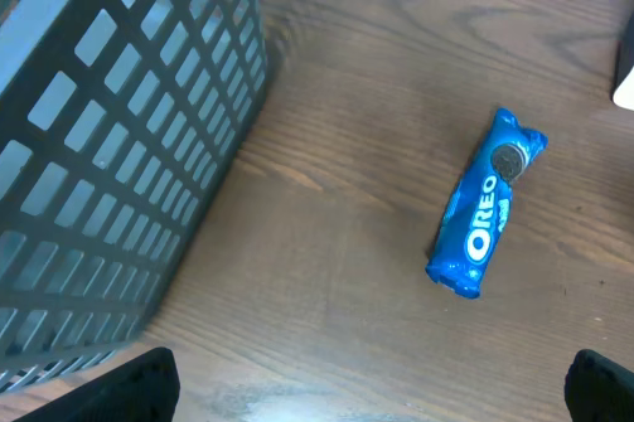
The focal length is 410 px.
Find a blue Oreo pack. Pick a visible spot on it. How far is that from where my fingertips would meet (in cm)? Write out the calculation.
Where the fingertips would meet: pixel (365, 372), depth ≈ 9.5 cm
Blue Oreo pack: pixel (477, 213), depth ≈ 38.6 cm
Forward = object depth − fingertip depth = 38.6 − 9.5 = 29.1 cm
Right of the fingertips ≈ 10.2 cm
Down from the fingertips ≈ -4.7 cm
Distance = √(forward² + right² + down²) = √(29.1² + 10.2² + (-4.7)²) = 31.2 cm
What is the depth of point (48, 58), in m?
0.168
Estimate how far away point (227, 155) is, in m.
0.401
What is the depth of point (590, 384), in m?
0.086
